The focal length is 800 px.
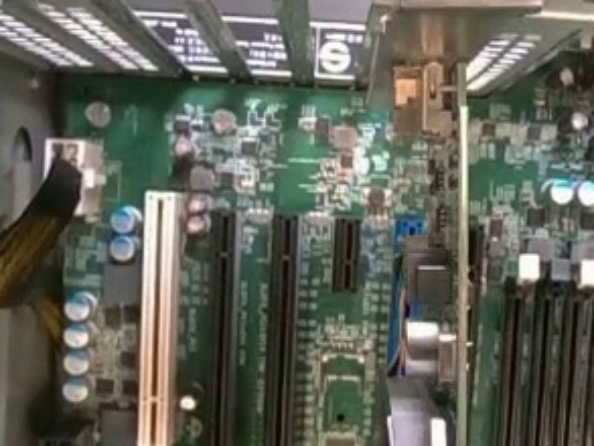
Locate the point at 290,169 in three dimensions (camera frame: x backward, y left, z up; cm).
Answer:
(-27.3, 0.2, 1.8)

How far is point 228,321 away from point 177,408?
36 mm

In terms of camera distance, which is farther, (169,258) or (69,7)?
(169,258)

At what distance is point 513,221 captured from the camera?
0.270m

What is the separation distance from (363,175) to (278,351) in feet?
0.216

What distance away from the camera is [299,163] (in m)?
0.273

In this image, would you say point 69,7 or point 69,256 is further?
point 69,256

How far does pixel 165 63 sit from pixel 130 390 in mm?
110

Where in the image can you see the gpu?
(436, 369)

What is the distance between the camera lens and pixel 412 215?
26.9 cm

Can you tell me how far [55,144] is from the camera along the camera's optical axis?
0.828 ft

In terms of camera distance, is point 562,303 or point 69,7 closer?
point 69,7

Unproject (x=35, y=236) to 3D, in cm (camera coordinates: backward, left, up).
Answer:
(-20.8, 6.6, -0.4)

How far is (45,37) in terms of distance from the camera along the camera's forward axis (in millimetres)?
215

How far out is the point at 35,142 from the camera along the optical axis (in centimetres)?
26.8

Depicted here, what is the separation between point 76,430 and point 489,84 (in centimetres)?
17.2

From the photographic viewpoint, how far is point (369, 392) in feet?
0.894

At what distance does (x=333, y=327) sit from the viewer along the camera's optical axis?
0.895ft
